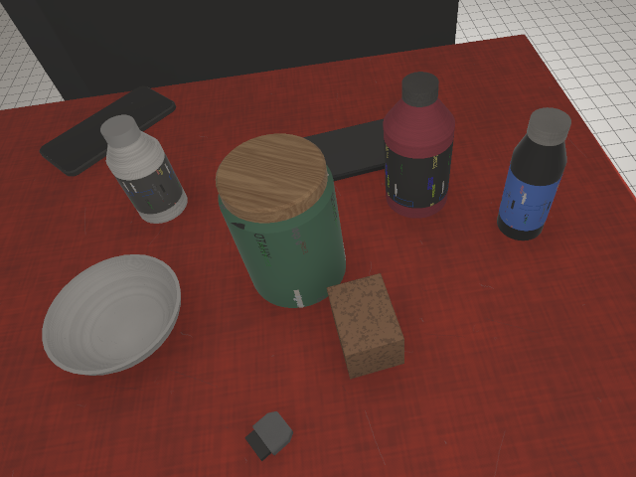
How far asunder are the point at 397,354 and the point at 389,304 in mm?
38

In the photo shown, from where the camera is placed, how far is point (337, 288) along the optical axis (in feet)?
1.260

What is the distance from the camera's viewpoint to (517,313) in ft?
1.303

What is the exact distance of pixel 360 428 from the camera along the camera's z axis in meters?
0.360

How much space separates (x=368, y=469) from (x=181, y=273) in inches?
9.70

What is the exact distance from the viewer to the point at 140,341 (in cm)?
42.8

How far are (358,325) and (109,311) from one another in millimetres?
233

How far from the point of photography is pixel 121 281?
1.503 ft

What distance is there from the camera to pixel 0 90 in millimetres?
1980

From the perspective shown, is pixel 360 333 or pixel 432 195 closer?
pixel 360 333

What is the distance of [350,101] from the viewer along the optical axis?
601 mm

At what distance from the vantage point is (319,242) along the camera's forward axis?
0.370 meters

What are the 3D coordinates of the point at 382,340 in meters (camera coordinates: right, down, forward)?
(0.047, 0.074, 0.352)

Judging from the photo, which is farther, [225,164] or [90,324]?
[90,324]

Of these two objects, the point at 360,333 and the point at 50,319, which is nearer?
the point at 360,333

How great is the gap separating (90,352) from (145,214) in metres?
0.146

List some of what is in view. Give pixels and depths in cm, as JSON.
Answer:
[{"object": "bottle", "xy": [143, 170], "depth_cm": 46.2}, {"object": "box", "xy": [367, 325], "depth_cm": 36.1}, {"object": "plug", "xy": [269, 435], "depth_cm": 35.7}]

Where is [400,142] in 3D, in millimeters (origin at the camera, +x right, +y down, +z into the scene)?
(70, -81, 407)
